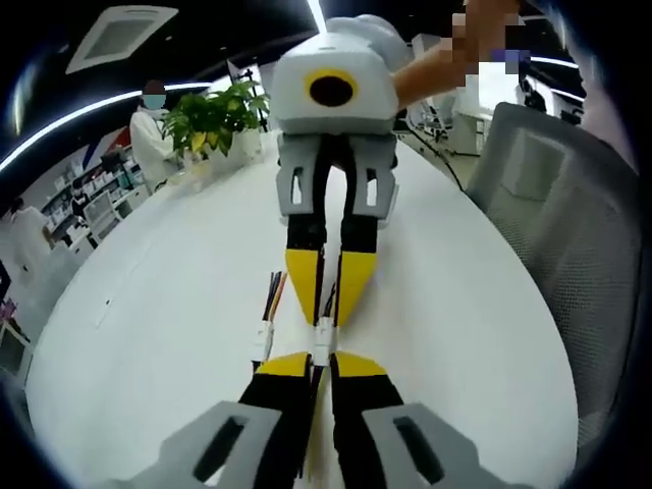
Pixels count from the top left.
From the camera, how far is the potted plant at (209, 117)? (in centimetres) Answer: 47.5 cm
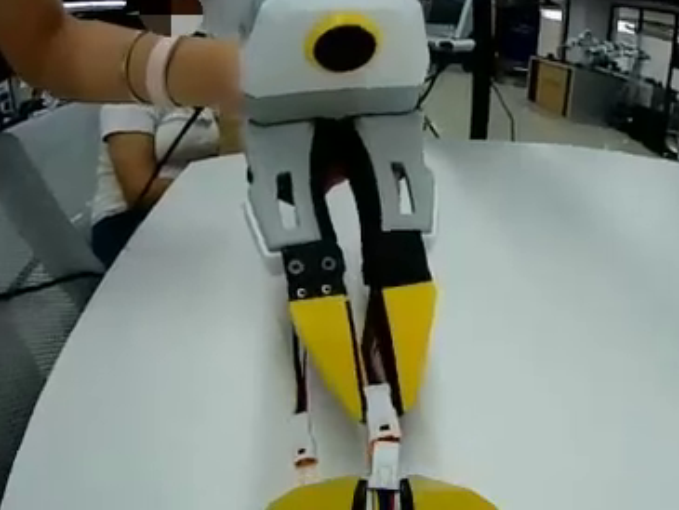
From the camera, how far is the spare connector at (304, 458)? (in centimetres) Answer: 15.4 cm
